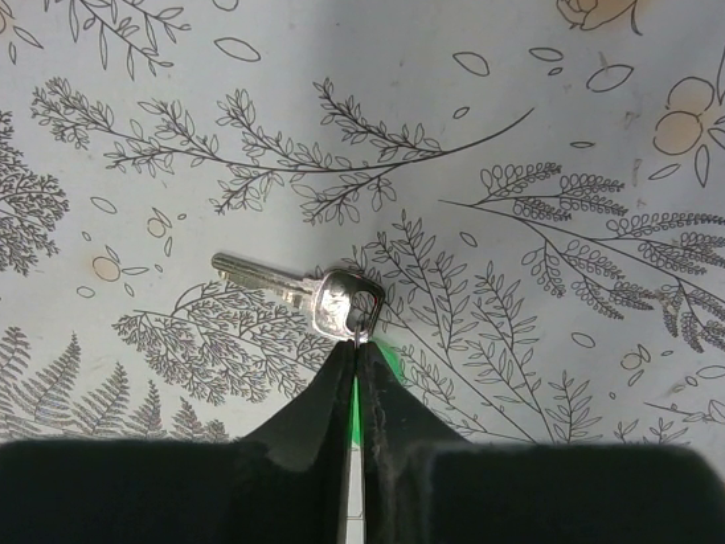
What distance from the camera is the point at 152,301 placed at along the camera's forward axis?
16.7cm

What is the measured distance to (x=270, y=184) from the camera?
14.2 centimetres

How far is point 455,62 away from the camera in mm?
120

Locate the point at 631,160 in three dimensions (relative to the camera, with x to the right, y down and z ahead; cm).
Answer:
(6.5, -2.7, 12.5)

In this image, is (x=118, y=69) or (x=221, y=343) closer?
(x=118, y=69)

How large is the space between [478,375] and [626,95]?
0.089 m

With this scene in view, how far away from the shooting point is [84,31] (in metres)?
0.129

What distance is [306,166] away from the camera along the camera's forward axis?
13.8 cm

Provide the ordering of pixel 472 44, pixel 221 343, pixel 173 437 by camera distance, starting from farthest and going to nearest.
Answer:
1. pixel 173 437
2. pixel 221 343
3. pixel 472 44

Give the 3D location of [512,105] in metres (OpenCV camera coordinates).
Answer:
(0.036, -0.039, 0.123)

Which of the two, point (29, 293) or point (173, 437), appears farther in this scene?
point (173, 437)

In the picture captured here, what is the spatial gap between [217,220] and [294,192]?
2.5cm

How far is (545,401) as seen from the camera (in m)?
0.165

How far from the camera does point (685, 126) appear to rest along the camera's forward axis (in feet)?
0.394

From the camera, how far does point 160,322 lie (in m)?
0.171

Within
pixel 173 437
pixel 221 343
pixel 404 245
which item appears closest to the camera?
pixel 404 245

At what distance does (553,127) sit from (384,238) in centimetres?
5.1

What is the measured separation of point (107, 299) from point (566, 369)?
14.9cm

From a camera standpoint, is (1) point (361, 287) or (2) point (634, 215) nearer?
(2) point (634, 215)

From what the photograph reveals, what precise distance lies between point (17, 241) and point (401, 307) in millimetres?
123

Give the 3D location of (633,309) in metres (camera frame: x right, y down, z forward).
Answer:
(0.076, 0.010, 0.144)

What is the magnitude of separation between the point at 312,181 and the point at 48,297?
104 millimetres

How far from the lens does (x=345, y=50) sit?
122mm
